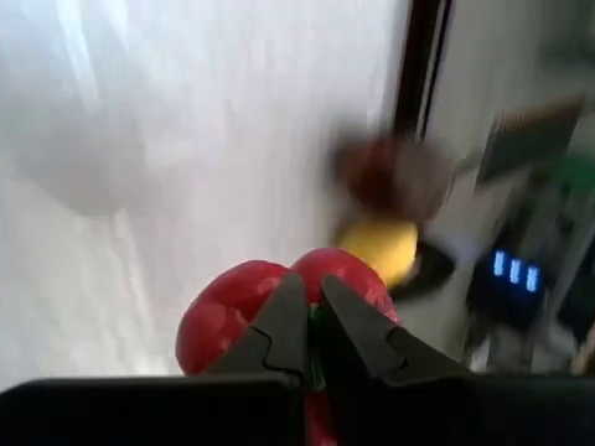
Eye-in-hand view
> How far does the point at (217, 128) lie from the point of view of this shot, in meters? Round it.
0.22 meters
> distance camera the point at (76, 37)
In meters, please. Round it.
0.16 meters
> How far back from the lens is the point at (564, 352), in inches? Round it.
126 inches
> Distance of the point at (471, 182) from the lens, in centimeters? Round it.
254 centimeters
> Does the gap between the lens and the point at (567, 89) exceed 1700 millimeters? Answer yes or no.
yes
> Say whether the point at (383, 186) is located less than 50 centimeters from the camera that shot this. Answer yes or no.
yes
